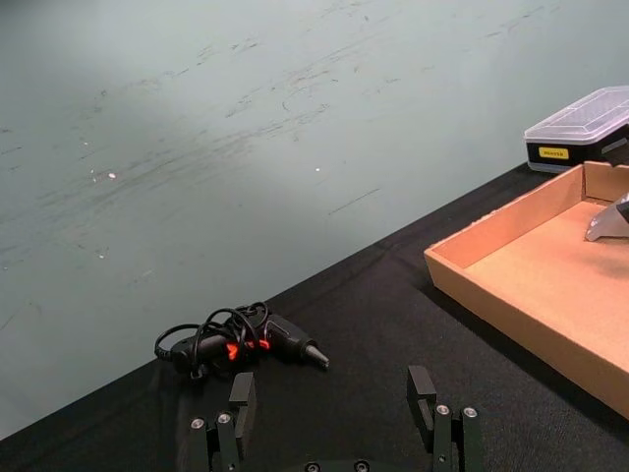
[request] Can you measure the surface at (455, 197) to the surface at (478, 118)? [cm]
[reply] Looks like 16.8 centimeters.
[request] Report the depth value at the surface at (584, 77). [cm]
[reply] Somewhere near 84.5 centimeters.
[request] Please compute the straight-line distance between the surface at (141, 188) and the surface at (584, 77). [cm]
[reply] I'd say 94.4 centimeters.
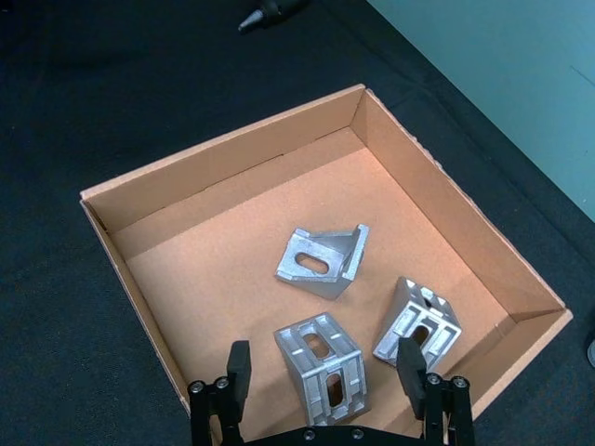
[request] Can you measure the surface at (170, 111) to the surface at (305, 162)? [cm]
[reply] Looks like 10.9 centimeters.
[request] Report the depth value at the surface at (55, 223). [cm]
[reply] Somewhere near 22.1 centimeters.
[request] Please compute the straight-line distance between the surface at (273, 176) and the surface at (526, 359). [cm]
[reply] I'd say 18.8 centimeters.
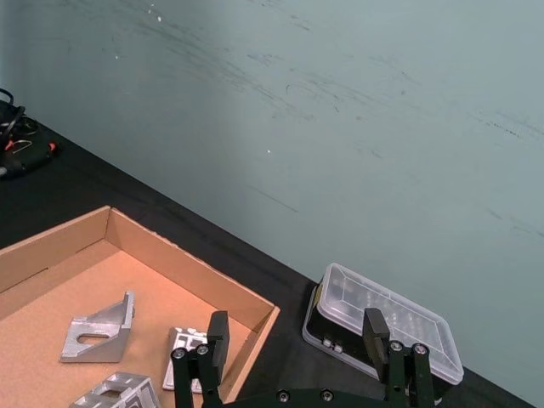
[request] Can you measure the surface at (410, 31) to the surface at (60, 53)? [cm]
[reply] Looks like 77.3 centimeters.
[request] Report the depth value at the surface at (147, 326). [cm]
[reply] Somewhere near 28.3 centimeters.
[request] Please compute the straight-line distance between the surface at (210, 39) and the surface at (82, 87). [cm]
[reply] I'd say 36.3 centimeters.
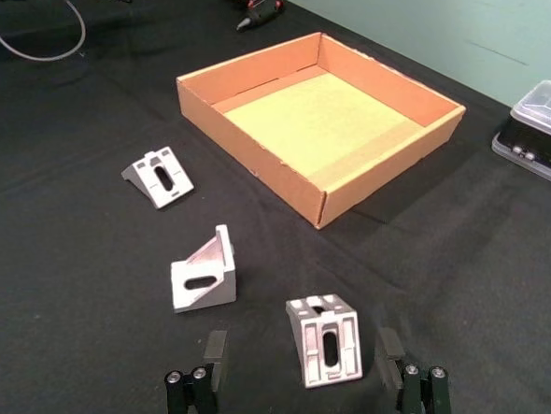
[request] Can you measure the surface at (30, 127) to the surface at (11, 237)? [cm]
[reply] Looks like 13.7 centimeters.
[request] Report the depth value at the surface at (261, 268). [cm]
[reply] Somewhere near 26.5 centimeters.
[request] Please compute the straight-line distance between the surface at (114, 121) and the surface at (23, 225). [cm]
[reply] I'd say 14.0 centimeters.
